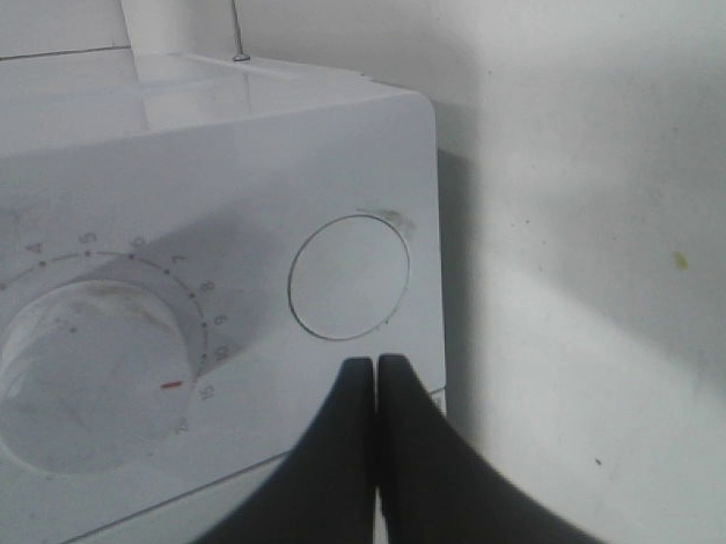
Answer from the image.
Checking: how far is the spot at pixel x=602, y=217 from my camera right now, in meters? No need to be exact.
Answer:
0.13
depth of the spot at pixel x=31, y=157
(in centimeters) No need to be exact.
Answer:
11
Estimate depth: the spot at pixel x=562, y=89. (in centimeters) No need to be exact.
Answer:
13
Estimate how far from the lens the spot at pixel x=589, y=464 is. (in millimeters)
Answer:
144
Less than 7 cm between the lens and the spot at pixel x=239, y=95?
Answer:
no
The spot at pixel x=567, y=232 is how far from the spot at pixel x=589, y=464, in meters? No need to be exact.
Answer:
0.06
